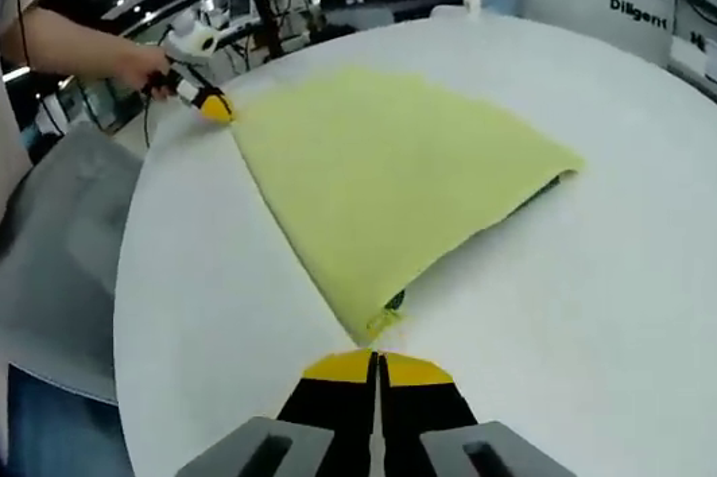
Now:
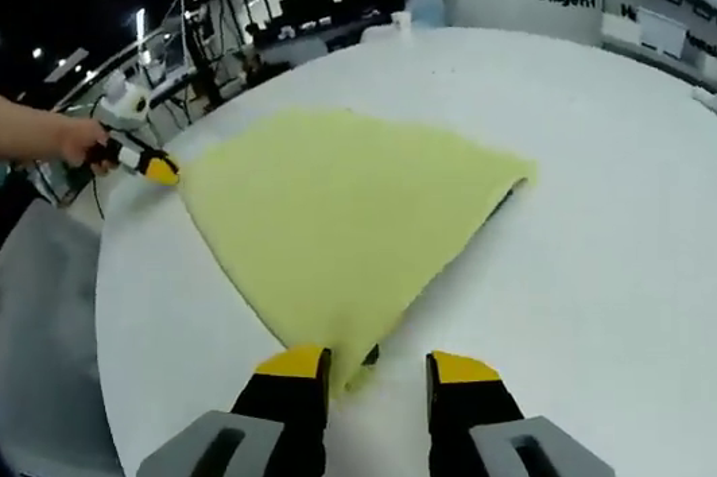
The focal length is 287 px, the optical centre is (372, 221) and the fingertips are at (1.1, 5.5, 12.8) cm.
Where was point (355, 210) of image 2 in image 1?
[398, 167]
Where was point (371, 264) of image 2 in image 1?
[408, 217]
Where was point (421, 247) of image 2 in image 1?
[459, 210]
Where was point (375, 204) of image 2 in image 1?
[419, 164]
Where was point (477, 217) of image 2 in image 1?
[520, 194]
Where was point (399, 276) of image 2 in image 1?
[437, 231]
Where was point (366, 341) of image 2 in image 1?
[393, 286]
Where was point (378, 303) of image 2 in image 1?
[411, 253]
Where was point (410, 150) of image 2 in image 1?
[461, 122]
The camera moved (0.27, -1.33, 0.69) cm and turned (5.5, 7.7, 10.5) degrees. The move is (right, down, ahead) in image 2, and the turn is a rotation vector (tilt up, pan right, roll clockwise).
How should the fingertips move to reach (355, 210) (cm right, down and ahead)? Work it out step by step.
Same point in image 1: (398, 167)
Lens distortion: too large to triangulate
Estimated depth ≈ 19.9 cm
Right of the camera = (x - centre x) × depth / focal length = (355 - 372) × 19.9 / 287 = -1.2 cm
Down from the camera = (y - centre y) × depth / focal length = (210 - 221) × 19.9 / 287 = -0.8 cm
Offset = (right, down, depth) - fingertips = (-1.2, -0.8, 19.9) - (1.1, 5.5, 12.8) = (-2.3, -6.3, 7.1) cm
If I closed now, would that point be between the fingertips? no
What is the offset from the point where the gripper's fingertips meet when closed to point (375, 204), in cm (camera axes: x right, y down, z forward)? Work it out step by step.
Same point in image 1: (419, 164)
Lens distortion: too large to triangulate
Estimated depth ≈ 19.9 cm
Right of the camera = (x - centre x) × depth / focal length = (375 - 372) × 19.9 / 287 = 0.2 cm
Down from the camera = (y - centre y) × depth / focal length = (204 - 221) × 19.9 / 287 = -1.2 cm
Offset = (right, down, depth) - fingertips = (0.2, -1.2, 19.9) - (1.1, 5.5, 12.8) = (-0.9, -6.7, 7.1) cm
If I closed now, would that point be between the fingertips? no
